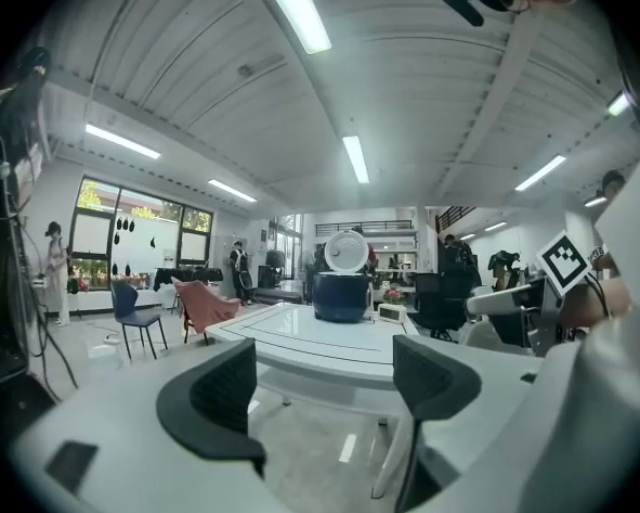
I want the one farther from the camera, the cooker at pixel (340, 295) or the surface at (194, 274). the surface at (194, 274)
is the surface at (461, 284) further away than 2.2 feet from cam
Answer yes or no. yes
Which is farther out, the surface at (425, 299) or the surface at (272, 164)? the surface at (272, 164)
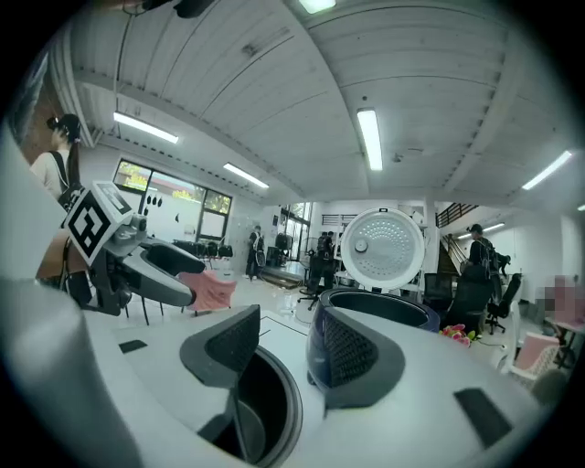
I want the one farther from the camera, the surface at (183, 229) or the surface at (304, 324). the surface at (183, 229)
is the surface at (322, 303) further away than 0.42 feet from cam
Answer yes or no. yes
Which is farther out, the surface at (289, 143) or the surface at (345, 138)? the surface at (289, 143)
